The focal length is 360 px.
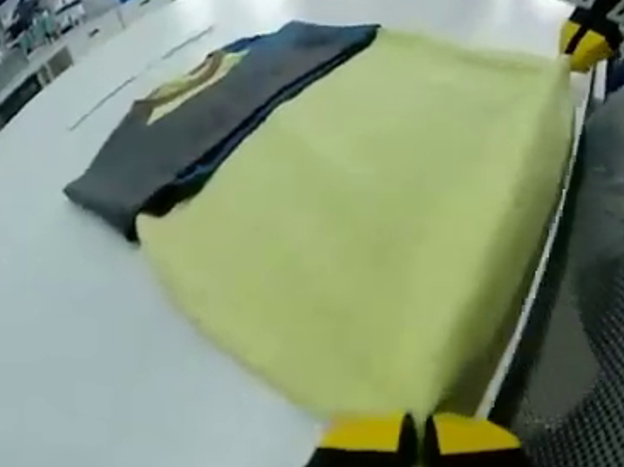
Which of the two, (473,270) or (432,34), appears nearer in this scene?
(473,270)

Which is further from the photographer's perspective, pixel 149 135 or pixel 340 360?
pixel 149 135

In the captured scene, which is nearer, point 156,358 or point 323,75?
point 156,358

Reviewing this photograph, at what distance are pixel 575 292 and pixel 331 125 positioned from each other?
20.1cm

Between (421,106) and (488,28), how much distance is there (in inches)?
9.50

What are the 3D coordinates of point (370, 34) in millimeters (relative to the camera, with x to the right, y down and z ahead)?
(51, -223, 357)

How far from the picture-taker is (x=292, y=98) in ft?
0.990

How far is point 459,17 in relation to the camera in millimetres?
403

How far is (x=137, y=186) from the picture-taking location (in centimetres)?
25.7

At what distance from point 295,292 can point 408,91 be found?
199 mm

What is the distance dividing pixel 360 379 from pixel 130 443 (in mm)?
128

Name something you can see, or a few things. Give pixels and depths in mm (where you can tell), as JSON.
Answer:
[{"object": "pale yellow garment", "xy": [382, 219], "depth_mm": 192}, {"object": "white table", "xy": [41, 391]}]

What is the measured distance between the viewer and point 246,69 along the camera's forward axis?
359mm

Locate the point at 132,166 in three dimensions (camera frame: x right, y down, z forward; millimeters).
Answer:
(-158, -58, 279)

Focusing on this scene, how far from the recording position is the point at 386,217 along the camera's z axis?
0.192m

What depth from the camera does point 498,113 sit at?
23.8cm

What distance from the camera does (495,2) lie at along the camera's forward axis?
18.05 inches

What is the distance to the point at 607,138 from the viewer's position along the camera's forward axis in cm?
18.8
